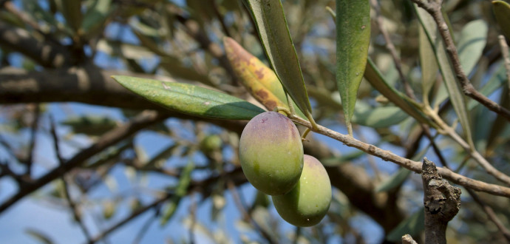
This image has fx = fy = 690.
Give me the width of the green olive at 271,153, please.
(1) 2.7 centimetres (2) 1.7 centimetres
2
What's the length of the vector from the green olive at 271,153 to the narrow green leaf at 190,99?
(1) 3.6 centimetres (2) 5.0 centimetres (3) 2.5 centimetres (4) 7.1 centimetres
1
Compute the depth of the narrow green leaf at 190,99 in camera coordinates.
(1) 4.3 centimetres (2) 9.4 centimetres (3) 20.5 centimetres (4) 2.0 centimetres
3
